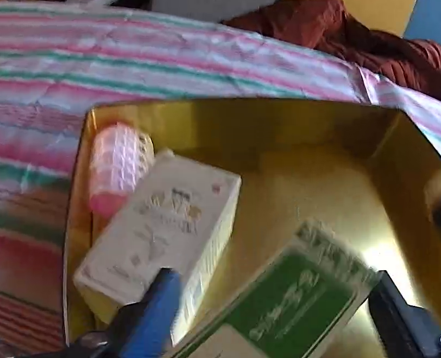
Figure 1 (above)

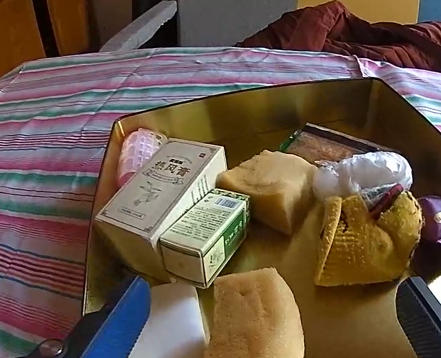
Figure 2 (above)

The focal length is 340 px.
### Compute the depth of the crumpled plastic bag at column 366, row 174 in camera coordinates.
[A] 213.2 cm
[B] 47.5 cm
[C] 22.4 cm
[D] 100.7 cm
C

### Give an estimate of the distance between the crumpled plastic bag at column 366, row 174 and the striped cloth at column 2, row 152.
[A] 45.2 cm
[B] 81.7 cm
A

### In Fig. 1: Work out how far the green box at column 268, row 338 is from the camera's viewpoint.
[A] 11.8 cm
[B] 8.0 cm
B

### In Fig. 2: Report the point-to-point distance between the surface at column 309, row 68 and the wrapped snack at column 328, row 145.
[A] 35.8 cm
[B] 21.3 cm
B

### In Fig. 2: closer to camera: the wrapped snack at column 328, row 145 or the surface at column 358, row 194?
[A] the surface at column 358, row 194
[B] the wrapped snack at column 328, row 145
A

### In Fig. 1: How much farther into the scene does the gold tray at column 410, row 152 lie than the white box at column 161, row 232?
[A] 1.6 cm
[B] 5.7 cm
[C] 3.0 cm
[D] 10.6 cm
D

